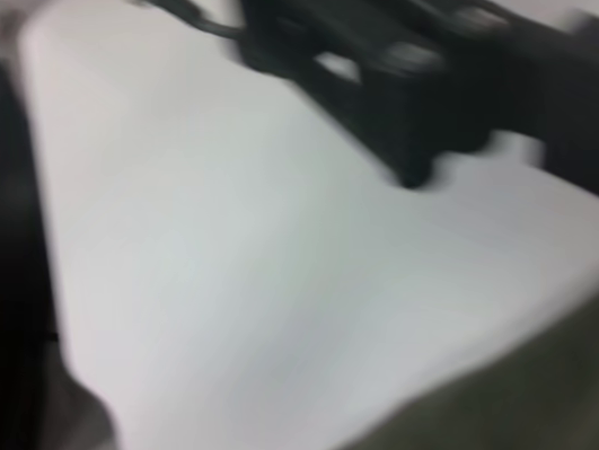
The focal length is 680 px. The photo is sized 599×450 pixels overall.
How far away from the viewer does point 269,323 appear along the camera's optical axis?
0.32 meters

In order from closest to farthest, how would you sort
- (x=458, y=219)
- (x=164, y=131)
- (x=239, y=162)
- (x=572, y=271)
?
(x=572, y=271), (x=458, y=219), (x=239, y=162), (x=164, y=131)

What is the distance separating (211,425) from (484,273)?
5.44 inches

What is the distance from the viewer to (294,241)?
0.34 meters

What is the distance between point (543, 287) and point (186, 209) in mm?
216

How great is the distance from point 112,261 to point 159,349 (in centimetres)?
8.7

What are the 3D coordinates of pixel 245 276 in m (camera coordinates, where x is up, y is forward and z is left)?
(-0.026, 0.345, 0.027)

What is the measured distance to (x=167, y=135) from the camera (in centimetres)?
45.6

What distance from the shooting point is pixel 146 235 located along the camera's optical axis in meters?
0.41

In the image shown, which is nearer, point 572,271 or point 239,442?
point 572,271

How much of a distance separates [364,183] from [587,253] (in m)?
0.11

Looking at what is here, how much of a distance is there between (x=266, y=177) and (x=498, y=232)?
5.58 inches

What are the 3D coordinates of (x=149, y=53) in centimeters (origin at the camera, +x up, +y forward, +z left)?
(13.2, 53.0, 11.6)

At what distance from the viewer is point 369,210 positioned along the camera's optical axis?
0.32 metres

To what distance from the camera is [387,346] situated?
0.28 m

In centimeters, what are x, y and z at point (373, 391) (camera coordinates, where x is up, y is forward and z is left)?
(-6.6, 27.1, -3.0)

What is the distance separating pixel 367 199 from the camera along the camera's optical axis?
0.33 metres

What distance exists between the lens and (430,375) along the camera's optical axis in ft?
0.86

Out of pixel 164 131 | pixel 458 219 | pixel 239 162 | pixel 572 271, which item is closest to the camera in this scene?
pixel 572 271

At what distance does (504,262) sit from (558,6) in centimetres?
13.4

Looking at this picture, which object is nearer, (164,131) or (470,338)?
(470,338)

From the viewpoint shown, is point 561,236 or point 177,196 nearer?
point 561,236

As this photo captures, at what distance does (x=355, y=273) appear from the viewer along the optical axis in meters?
0.31
